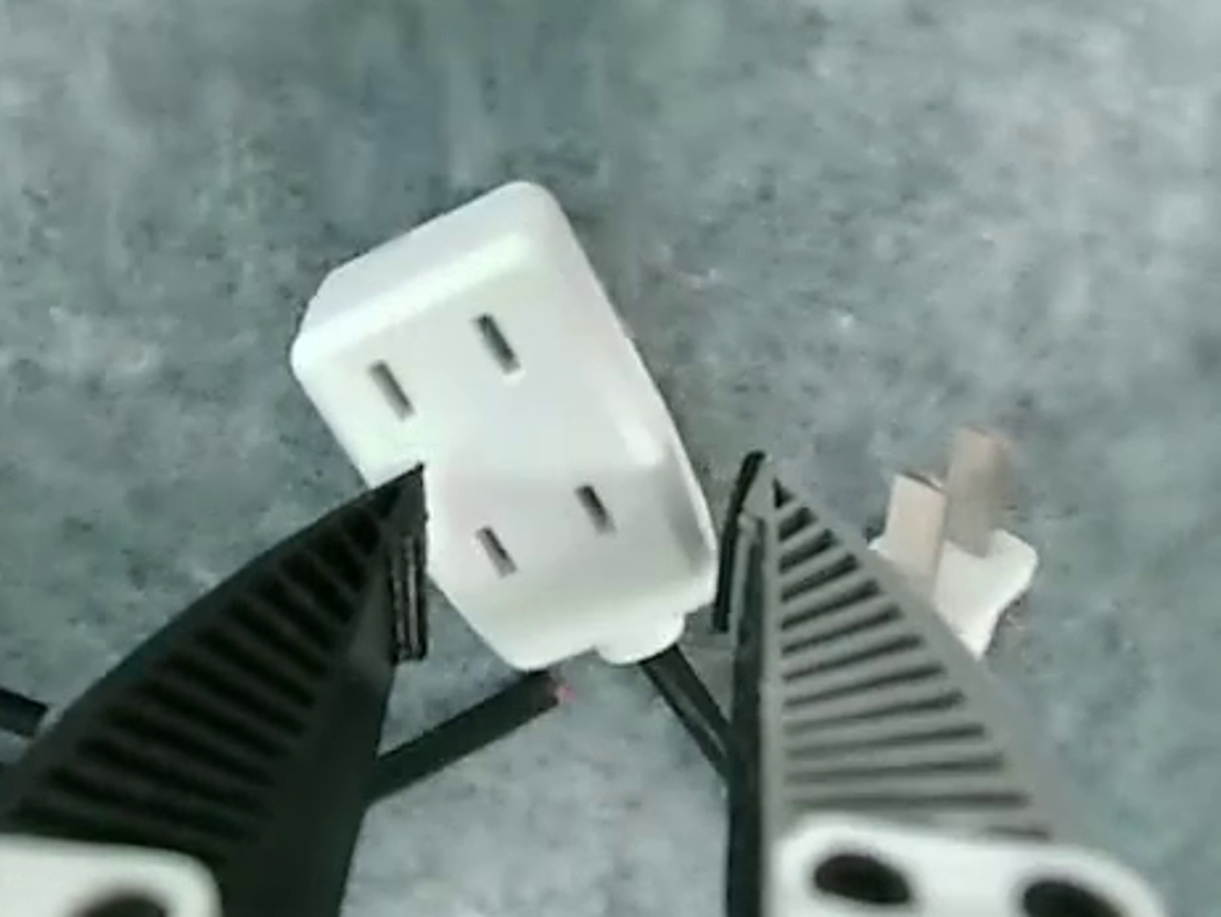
Input: Compared to 1.6 cm, is the white outlet socket at (487, 403) wider?
A) Yes
B) No
Output: A
Input: What distance separates the white outlet socket at (487, 403) from the camera?
A) 22.0 cm
B) 12.0 cm
Output: B
Input: If I drew a straight line from the loose two-prong plug at (955, 537) to the white outlet socket at (487, 403), how long would it be?
A) 4.2 cm
B) 6.2 cm
C) 9.1 cm
D) 2.9 cm
Output: B
